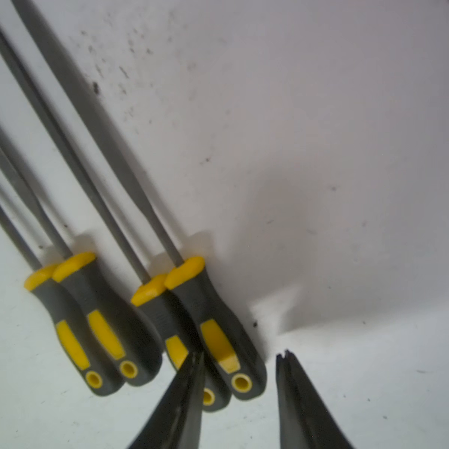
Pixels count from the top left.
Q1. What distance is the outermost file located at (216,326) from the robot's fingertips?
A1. 1.6 centimetres.

